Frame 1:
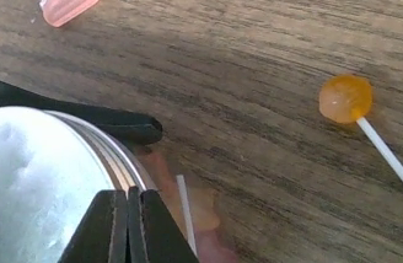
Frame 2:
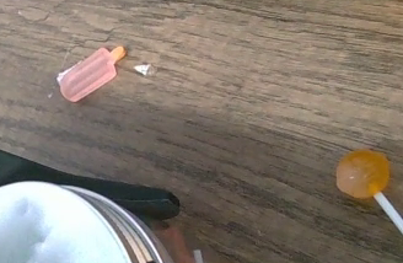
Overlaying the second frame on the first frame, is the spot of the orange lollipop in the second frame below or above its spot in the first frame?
Below
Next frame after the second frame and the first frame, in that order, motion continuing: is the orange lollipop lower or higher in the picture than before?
Higher
